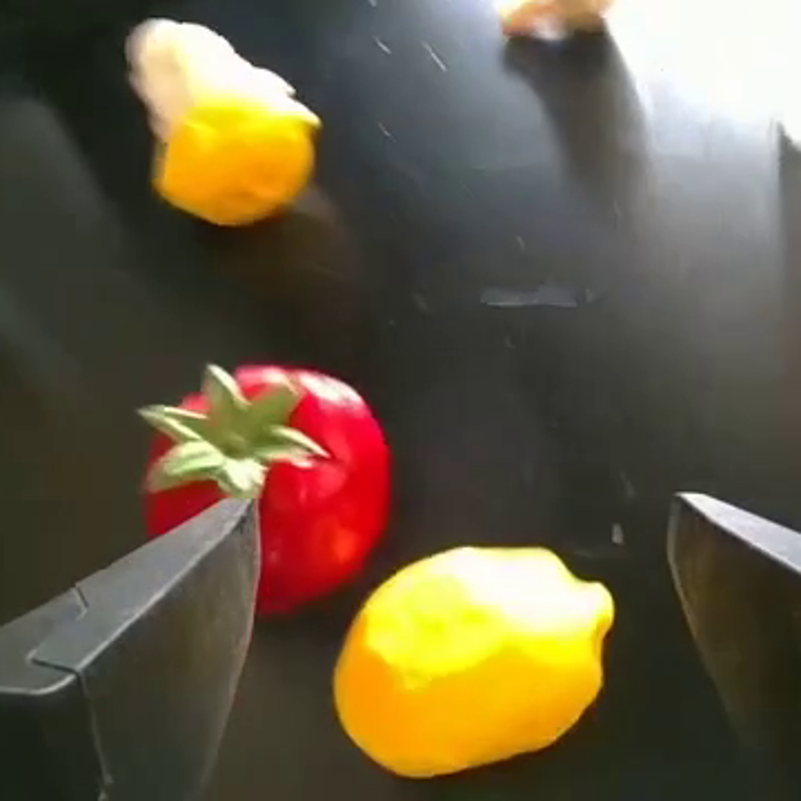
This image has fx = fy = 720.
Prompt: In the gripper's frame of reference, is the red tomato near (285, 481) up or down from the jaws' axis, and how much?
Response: 1.0 inches down

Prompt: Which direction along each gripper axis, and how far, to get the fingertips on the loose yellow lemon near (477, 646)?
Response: 0.2 inches right; 2.1 inches down; 1.4 inches forward

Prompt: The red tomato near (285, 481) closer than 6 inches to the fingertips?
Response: yes

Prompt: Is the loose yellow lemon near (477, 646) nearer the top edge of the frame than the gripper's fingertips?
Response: no

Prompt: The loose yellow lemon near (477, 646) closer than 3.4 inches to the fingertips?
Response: yes

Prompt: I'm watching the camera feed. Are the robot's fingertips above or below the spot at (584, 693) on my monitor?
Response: above

